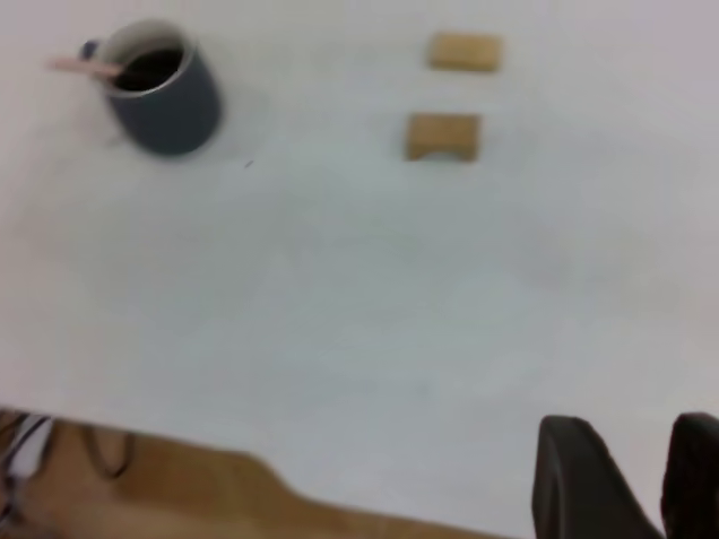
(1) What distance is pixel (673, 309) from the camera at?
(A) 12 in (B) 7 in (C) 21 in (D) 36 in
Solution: (C)
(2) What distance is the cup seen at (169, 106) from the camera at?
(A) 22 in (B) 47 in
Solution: (A)
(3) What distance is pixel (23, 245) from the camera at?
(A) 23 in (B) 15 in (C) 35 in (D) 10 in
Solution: (A)
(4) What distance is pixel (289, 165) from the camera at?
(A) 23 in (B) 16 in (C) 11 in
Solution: (A)
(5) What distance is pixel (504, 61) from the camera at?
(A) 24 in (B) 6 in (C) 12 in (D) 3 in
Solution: (A)
